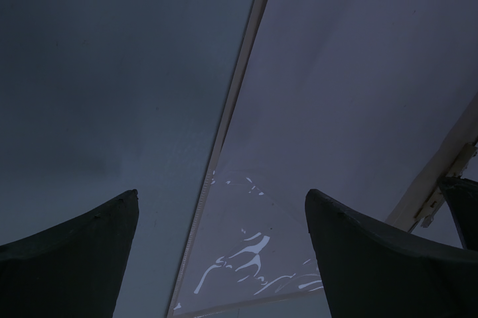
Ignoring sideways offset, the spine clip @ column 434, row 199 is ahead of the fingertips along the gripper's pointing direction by 8.7cm.
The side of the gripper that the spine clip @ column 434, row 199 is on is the right.
